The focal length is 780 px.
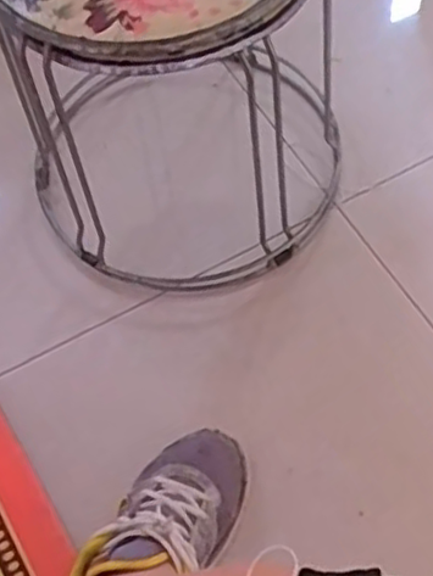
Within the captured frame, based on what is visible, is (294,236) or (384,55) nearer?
(294,236)

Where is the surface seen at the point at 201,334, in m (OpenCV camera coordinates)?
(-0.015, 0.048, 0.834)

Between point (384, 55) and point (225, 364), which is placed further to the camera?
point (384, 55)

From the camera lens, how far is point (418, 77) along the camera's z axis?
100.8 cm

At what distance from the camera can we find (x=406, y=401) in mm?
776

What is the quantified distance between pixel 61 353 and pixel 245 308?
7.87 inches

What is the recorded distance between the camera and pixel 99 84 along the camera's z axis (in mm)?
997

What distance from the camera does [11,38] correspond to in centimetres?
64.0

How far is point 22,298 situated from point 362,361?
1.217 ft

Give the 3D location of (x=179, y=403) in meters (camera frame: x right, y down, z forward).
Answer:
(-0.037, 0.116, 0.800)

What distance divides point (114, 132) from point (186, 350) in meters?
0.374

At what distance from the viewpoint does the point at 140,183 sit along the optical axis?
1.038 m

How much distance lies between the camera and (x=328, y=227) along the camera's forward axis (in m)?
0.877

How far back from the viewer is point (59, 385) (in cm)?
81.7

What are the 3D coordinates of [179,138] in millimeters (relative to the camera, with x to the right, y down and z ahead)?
(-49, -200, 1031)

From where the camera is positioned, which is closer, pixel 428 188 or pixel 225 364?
pixel 225 364

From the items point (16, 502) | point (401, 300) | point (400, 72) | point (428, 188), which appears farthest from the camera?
point (400, 72)

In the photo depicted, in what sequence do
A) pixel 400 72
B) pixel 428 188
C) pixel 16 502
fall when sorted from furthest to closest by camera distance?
pixel 400 72, pixel 428 188, pixel 16 502

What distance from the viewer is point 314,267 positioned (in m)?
0.861

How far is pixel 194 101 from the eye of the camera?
1017mm

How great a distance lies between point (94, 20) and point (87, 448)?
41.7 cm

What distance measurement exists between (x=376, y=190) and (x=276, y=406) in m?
0.284

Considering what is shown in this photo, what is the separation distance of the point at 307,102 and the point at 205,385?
15.98 inches
